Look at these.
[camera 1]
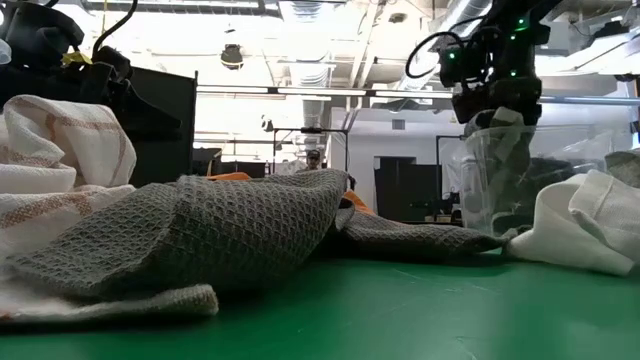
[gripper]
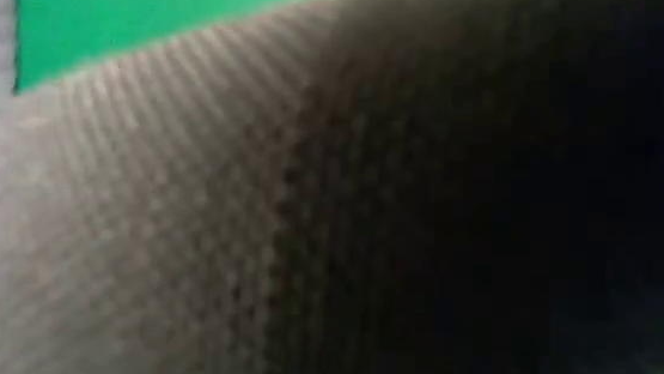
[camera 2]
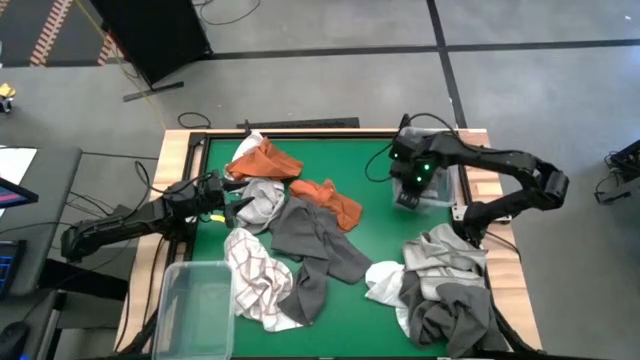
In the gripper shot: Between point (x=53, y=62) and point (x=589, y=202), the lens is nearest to point (x=589, y=202).
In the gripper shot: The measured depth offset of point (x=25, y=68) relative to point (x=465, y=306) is 6.8 inches.
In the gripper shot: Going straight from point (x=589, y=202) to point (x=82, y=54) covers 9.7 inches.
